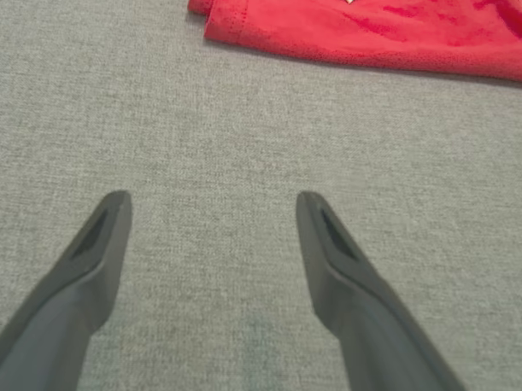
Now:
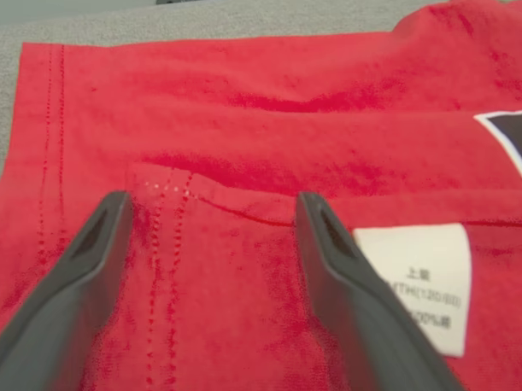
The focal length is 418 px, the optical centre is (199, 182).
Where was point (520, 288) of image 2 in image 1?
[456, 19]
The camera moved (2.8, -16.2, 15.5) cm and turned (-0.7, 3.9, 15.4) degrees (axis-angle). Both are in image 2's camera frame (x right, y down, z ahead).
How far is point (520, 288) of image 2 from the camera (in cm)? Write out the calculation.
Same point in image 1: (456, 19)
Lens distortion: too large to triangulate
Depth ≈ 9.9 cm
